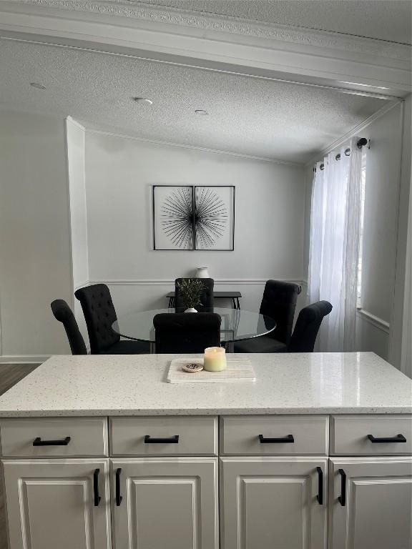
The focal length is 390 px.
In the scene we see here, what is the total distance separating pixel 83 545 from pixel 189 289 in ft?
7.17

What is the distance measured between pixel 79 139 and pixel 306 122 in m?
2.86

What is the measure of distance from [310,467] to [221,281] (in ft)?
13.2

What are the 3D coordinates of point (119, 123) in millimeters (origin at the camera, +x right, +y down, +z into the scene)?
(-1014, -1765, 4594)

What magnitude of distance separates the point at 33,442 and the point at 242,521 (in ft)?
2.58

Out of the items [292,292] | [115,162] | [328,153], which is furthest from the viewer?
[115,162]

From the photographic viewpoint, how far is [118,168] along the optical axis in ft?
16.9

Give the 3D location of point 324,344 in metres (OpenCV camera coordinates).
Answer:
(1.17, 0.69, 3.90)

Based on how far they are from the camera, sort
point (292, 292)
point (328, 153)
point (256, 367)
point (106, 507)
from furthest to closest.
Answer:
point (328, 153) → point (292, 292) → point (256, 367) → point (106, 507)

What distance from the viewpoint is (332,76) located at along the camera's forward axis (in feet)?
7.61

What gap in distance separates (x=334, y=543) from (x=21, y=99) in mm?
4550

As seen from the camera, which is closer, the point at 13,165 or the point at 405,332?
the point at 405,332

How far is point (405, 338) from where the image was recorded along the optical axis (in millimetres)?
2484

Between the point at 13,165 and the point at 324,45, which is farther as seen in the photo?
the point at 13,165

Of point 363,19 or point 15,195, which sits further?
point 15,195

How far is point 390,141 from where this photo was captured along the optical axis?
281cm

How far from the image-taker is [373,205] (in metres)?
3.12

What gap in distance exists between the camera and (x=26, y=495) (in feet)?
4.59

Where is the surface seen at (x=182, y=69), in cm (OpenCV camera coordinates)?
(-17, -146, 281)

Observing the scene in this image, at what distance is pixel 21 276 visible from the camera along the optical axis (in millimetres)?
4637

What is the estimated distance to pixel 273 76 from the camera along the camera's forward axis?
2.38 meters

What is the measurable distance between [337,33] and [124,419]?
227 cm

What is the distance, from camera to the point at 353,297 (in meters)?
3.32
